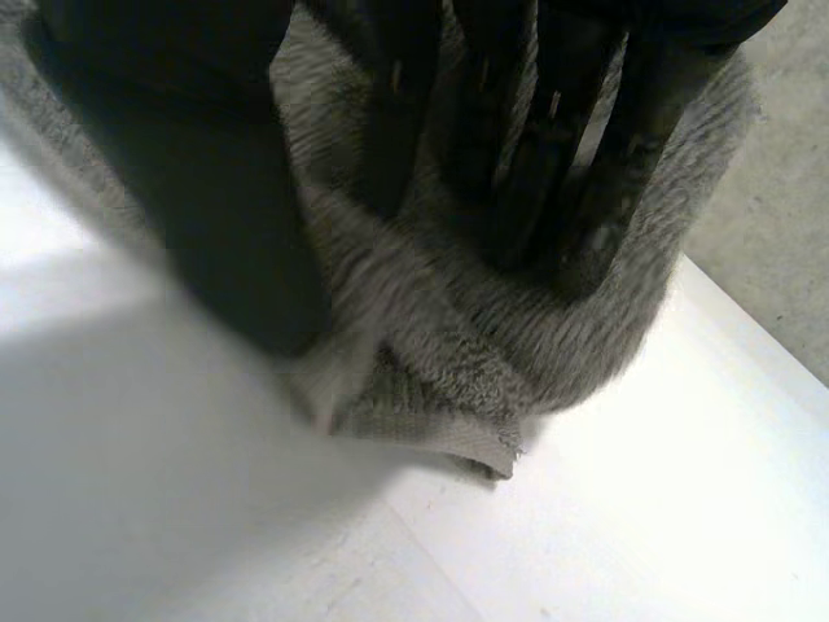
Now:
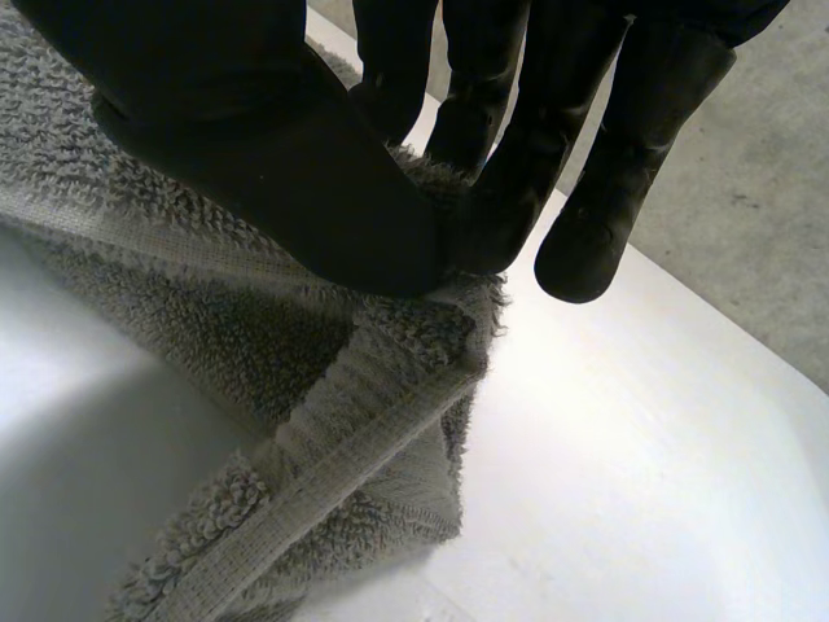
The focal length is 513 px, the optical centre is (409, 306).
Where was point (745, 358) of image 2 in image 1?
out of view
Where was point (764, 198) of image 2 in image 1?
out of view
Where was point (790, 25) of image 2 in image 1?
out of view
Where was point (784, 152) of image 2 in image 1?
out of view
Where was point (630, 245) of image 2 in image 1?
[735, 303]
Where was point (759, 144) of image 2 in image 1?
out of view
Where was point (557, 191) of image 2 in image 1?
hidden
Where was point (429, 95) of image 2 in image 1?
hidden
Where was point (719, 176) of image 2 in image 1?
out of view
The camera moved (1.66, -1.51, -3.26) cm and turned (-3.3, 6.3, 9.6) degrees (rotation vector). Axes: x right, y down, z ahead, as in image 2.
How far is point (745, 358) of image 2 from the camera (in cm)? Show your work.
In image 1: out of view, so can't triangulate
Depth by eye: about 52.2 cm
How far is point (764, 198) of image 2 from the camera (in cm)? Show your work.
In image 1: out of view, so can't triangulate
Depth by eye: about 53.9 cm
